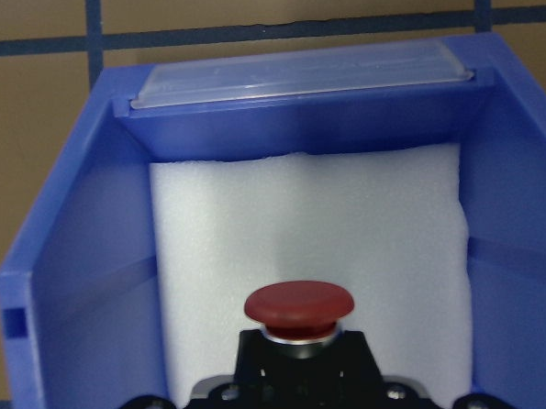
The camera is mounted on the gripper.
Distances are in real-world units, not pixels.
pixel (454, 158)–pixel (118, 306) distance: 18.6 cm
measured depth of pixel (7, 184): 27.4 cm
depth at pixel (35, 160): 27.3 cm
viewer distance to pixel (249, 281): 23.8 cm
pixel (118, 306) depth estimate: 19.6 cm
